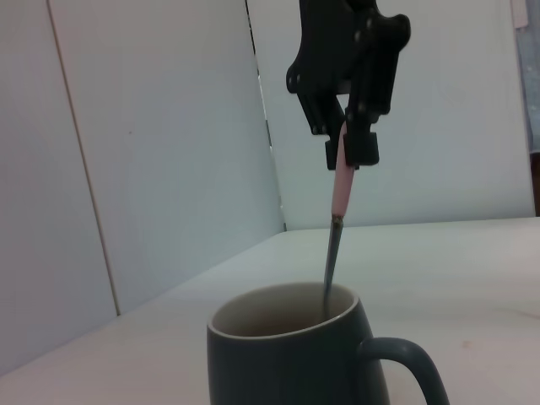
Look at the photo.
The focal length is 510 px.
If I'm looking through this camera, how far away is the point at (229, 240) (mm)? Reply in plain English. It's 834 millimetres away.
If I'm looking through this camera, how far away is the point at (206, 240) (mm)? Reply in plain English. It's 789 millimetres away.
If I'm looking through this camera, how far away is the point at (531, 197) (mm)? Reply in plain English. It's 741 millimetres away.
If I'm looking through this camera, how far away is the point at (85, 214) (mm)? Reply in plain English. It's 613 millimetres away.
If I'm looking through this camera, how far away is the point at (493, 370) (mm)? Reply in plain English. It's 347 millimetres away.
